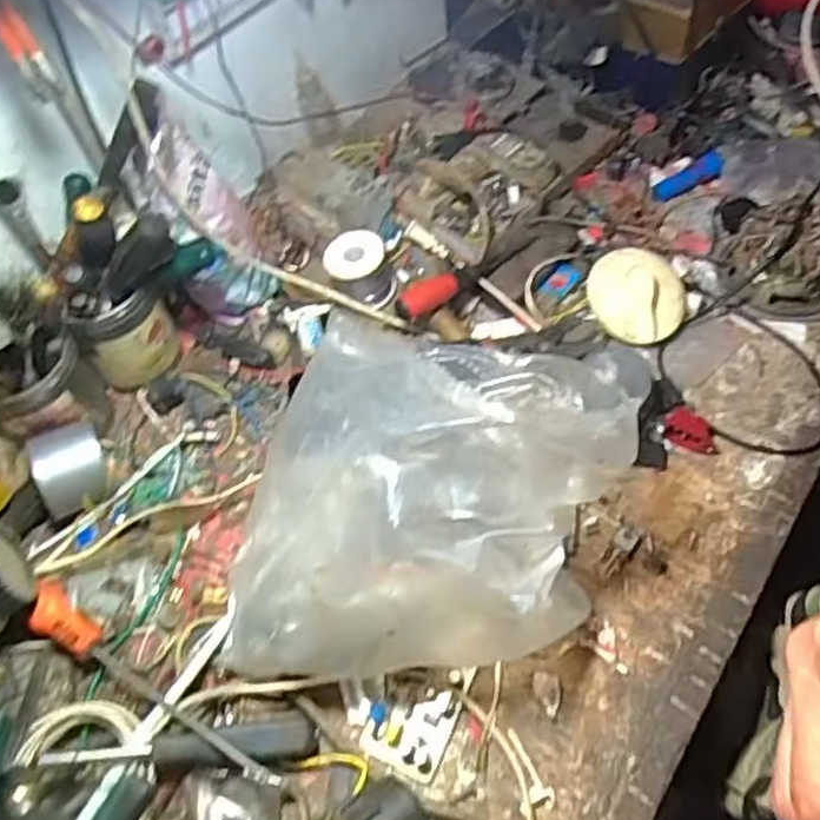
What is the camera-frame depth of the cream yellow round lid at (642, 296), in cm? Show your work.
Edge pixels: (586, 296), (686, 296)
Physical size parallel to the image plane ≈ 8.6 cm
Size in the image = 686 − 586 = 100 px
Focal length ≈ 750 px
Distance from the camera = focal length × physical size / size in the image = 750 × 8.6 / 100 = 64.5 cm
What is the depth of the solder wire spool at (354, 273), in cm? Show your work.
Edge pixels: (364, 228), (365, 305)
Physical size parallel to the image plane ≈ 6.5 cm
Size in the image = √((365 − 364)² + (305 − 228)²) = 77 px
Distance from the camera = focal length × physical size / size in the image = 750 × 6.5 / 77 = 63.3 cm
